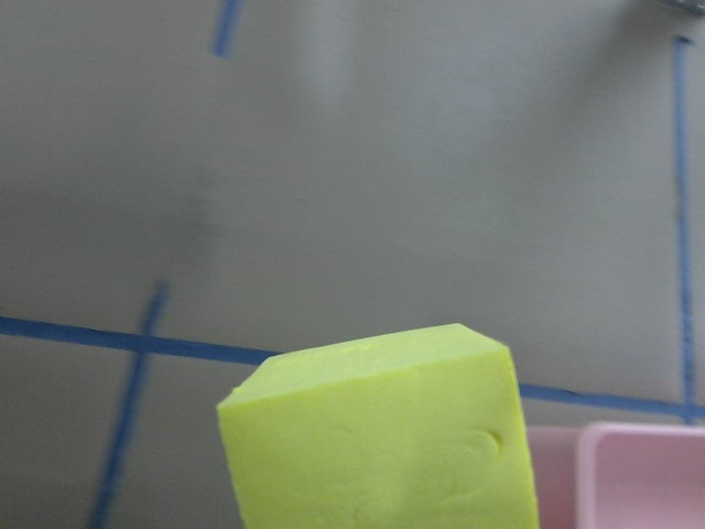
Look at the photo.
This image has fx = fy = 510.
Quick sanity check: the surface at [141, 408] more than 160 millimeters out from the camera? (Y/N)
Y

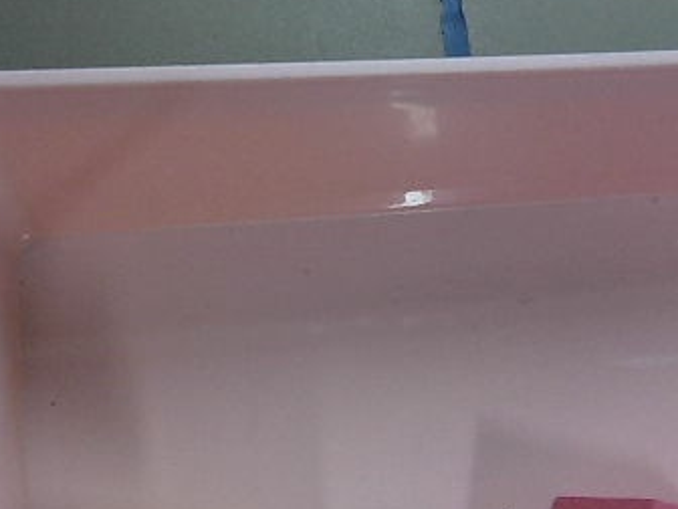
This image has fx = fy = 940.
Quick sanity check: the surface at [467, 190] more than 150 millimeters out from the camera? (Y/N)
Y

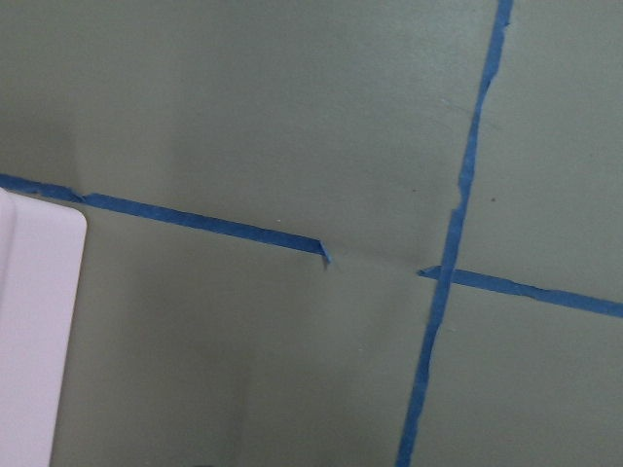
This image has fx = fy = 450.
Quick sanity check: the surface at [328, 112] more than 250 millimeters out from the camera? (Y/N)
Y

